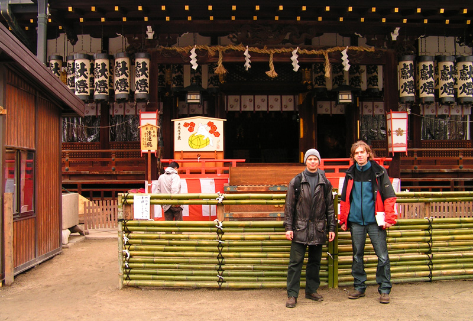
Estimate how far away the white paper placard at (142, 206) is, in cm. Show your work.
Opposite edges: (142, 194), (141, 219)
True size ≈ 31.2 cm
Size in pixels = √((142 - 141)² + (219 - 194)²) = 25 px
Focal length ≈ 370 px
Distance from the camera = focal length · true size / size in pixels = 370 · 31.2 / 25 = 461.8 cm
